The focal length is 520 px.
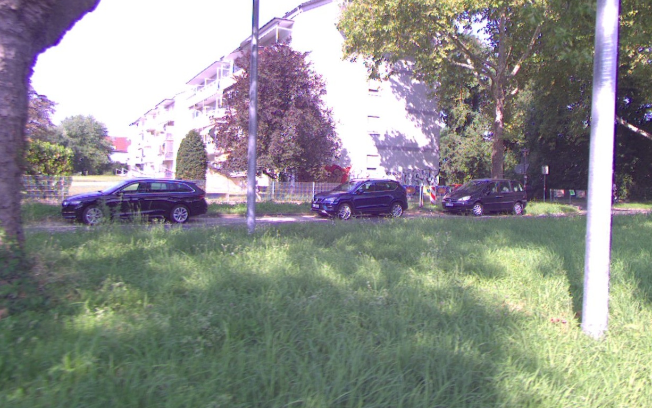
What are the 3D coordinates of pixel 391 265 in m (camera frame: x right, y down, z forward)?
(0.88, 0.79, 7.04)

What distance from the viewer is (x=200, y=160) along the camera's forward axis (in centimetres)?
2745

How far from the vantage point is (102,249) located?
7520 mm

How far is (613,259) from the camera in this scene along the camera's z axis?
266 inches

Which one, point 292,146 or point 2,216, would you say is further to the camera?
point 292,146

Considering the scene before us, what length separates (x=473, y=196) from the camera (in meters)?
24.7

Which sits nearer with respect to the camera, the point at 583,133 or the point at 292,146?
the point at 292,146

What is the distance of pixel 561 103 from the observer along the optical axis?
4251 centimetres

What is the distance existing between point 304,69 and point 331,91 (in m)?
7.31

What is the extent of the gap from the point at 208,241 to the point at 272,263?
2278 mm

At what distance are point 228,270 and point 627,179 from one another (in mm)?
50928

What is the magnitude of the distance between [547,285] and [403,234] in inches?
162

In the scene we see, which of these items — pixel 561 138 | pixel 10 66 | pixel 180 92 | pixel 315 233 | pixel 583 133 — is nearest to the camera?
pixel 10 66

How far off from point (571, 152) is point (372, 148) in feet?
69.2

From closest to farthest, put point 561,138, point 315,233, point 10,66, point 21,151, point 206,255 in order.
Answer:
1. point 10,66
2. point 21,151
3. point 206,255
4. point 315,233
5. point 561,138

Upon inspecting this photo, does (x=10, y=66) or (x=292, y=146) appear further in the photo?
(x=292, y=146)

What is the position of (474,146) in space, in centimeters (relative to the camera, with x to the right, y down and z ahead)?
(1608, -601, 5611)

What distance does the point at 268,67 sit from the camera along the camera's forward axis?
29242 mm

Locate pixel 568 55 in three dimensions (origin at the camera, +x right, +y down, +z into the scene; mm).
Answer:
(3435, -2020, 7234)

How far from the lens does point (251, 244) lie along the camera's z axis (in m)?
7.83

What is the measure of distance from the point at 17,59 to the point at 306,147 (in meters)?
26.6

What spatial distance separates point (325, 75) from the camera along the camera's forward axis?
1431 inches

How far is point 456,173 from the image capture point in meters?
60.5
